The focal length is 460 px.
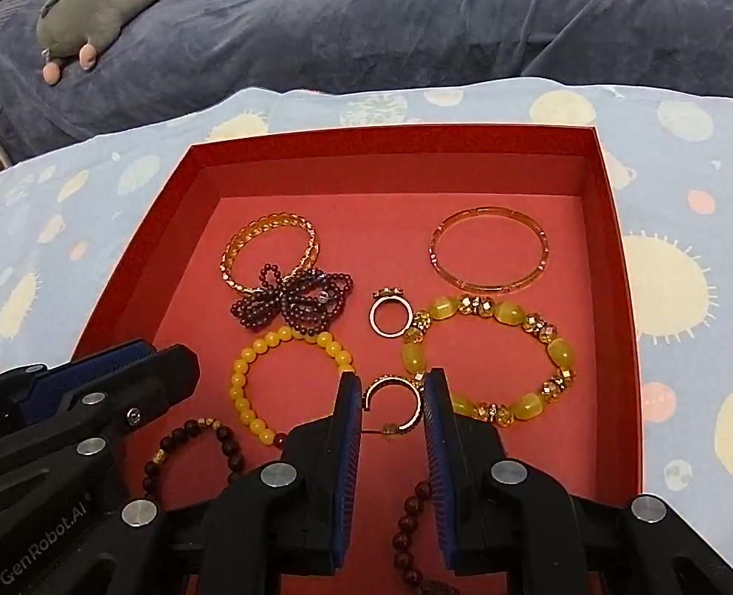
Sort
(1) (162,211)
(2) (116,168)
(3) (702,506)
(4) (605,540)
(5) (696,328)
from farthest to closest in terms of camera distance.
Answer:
(2) (116,168) → (1) (162,211) → (5) (696,328) → (3) (702,506) → (4) (605,540)

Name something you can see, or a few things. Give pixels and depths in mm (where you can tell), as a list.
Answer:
- matching gold hoop earring [391,406]
- tray [624,296]: 148 mm

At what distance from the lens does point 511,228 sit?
0.770ft

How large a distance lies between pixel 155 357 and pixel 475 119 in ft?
0.849

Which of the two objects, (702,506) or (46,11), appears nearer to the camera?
(702,506)

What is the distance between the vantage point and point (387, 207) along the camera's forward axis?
0.263 metres

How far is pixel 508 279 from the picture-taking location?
218mm

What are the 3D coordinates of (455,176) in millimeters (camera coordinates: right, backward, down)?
(49, -247, -68)

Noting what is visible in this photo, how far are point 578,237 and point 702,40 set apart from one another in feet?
2.157

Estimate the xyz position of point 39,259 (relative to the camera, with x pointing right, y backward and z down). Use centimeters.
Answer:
(-29.1, -33.0, -2.9)

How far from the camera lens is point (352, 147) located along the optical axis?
24.6cm

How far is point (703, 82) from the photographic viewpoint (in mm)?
563

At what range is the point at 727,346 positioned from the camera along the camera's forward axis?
0.554 feet

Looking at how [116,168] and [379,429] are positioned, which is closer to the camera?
[379,429]

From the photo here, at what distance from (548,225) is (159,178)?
30.1 centimetres

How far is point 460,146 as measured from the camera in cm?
22.9

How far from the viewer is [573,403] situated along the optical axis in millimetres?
177

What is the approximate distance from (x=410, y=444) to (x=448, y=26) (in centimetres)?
66.5
